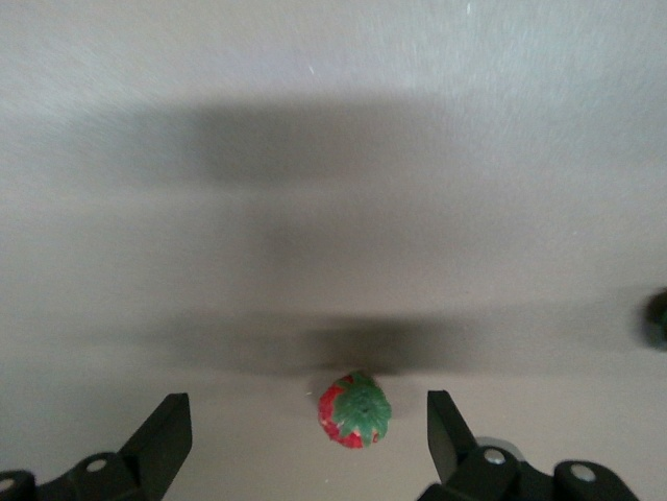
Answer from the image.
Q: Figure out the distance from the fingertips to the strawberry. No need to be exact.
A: That's about 2 centimetres.
